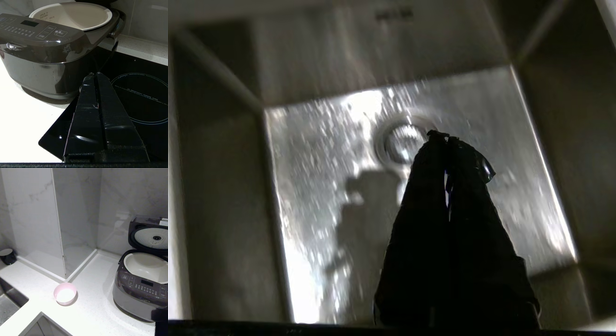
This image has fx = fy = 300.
Operator: Pick the farther one: the point at (372, 159) or the point at (223, 71).
[A] the point at (372, 159)
[B] the point at (223, 71)
Robot: [A]
Operator: i need the depth for the point at (491, 45)
[A] 492 millimetres
[B] 1013 millimetres
Robot: [A]
Operator: Pick the nearer of the point at (342, 172) and the point at (549, 53).
[A] the point at (342, 172)
[B] the point at (549, 53)
Robot: [B]
Operator: What's the depth to the point at (395, 78)?
[A] 264 millimetres
[B] 542 millimetres
Robot: [B]
